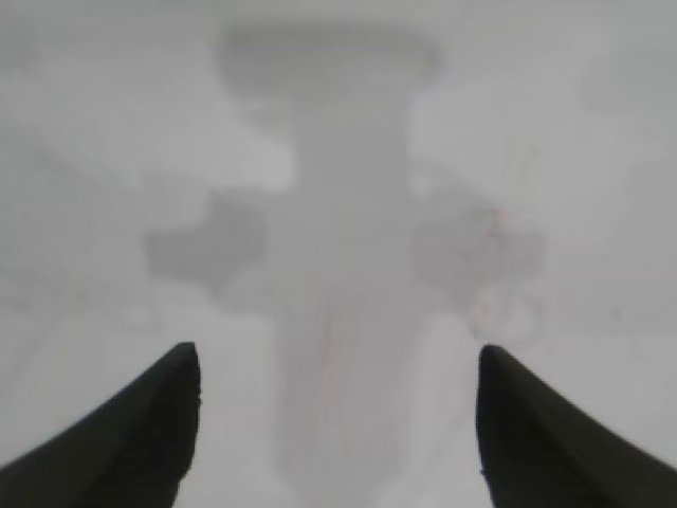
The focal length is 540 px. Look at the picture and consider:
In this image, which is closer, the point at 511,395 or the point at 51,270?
the point at 511,395

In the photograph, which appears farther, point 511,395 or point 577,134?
point 577,134

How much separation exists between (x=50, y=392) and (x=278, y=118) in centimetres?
15.2

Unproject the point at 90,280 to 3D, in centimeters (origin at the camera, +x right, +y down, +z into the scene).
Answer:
(-10.3, 1.6, 22.3)

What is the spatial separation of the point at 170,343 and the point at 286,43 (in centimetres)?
13.1

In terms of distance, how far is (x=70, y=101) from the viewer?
8.15 inches

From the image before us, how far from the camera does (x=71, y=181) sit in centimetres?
21.4

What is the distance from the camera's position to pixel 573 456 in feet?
0.261

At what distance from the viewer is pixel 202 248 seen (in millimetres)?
221

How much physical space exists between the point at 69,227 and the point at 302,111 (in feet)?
0.339

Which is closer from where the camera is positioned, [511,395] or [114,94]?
[511,395]

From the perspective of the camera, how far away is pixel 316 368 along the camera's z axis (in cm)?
24.3

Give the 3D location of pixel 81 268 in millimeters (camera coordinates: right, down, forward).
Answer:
(-105, 10, 222)

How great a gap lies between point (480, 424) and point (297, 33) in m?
0.155

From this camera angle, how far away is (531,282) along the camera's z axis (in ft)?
0.833

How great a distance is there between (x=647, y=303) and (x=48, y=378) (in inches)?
10.67

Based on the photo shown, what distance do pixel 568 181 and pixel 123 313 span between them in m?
0.201

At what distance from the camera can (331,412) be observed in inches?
10.28

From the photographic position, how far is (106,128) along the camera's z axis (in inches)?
8.25

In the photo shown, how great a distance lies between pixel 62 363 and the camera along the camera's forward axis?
231 mm

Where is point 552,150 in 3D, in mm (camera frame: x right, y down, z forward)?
(93, -40, 241)
